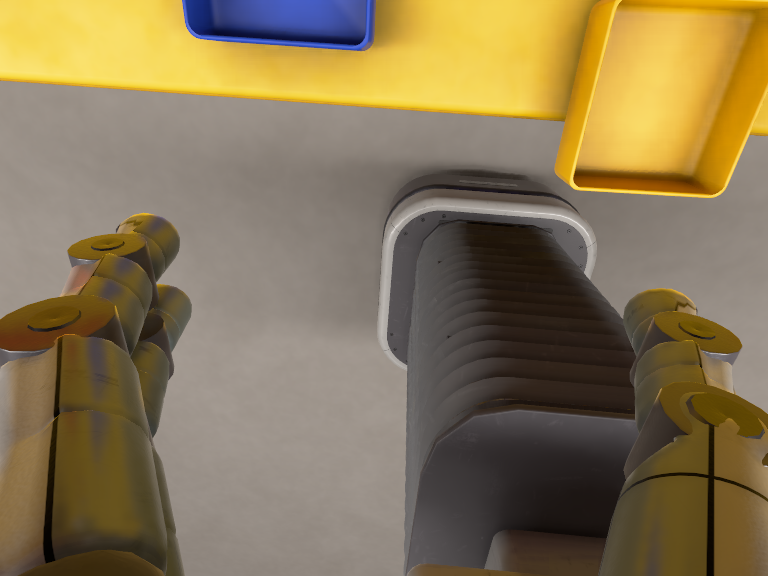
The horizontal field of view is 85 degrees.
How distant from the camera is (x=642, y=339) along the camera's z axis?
0.367 feet

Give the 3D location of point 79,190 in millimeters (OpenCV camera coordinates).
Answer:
(-858, -275, 1189)

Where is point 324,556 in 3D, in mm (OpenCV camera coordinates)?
(-277, 1248, 1963)

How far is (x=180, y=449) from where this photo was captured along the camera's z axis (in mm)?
1675

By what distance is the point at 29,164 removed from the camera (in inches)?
45.77

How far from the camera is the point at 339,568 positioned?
2002 mm

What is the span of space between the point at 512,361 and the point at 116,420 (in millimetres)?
448

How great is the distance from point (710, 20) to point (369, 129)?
829 millimetres

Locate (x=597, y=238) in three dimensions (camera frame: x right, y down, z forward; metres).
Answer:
(0.588, -0.136, 1.162)

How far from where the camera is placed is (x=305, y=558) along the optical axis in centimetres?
198.0

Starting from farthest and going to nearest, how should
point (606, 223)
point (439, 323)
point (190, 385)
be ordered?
point (190, 385)
point (606, 223)
point (439, 323)

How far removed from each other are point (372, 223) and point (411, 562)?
0.851 m

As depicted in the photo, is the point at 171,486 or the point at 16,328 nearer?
the point at 16,328

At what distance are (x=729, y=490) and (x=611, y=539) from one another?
0.018 m

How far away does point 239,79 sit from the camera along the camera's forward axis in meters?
0.351

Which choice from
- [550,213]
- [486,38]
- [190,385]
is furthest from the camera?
[190,385]

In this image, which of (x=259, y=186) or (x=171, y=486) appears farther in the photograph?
(x=171, y=486)

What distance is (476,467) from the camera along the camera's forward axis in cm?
42.4

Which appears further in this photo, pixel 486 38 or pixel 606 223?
pixel 606 223

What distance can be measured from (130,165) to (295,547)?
1745 millimetres

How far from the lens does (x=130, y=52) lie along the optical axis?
347mm

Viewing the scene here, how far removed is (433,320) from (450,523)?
0.880ft

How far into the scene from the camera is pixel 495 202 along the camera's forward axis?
88.7cm
